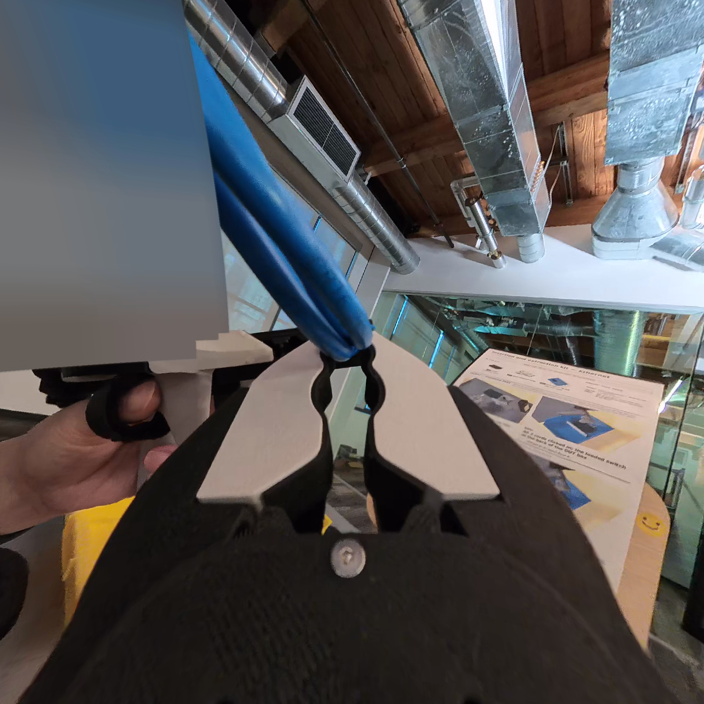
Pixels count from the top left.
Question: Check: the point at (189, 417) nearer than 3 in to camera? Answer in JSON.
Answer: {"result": false}

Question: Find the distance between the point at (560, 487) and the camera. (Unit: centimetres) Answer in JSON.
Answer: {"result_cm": 39.3}

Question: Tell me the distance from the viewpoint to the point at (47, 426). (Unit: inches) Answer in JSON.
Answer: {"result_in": 6.4}

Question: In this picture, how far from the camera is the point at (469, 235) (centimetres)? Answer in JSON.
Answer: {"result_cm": 337.9}

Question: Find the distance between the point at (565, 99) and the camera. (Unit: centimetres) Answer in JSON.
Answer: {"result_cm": 183.1}

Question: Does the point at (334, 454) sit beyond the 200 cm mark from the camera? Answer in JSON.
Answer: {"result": true}

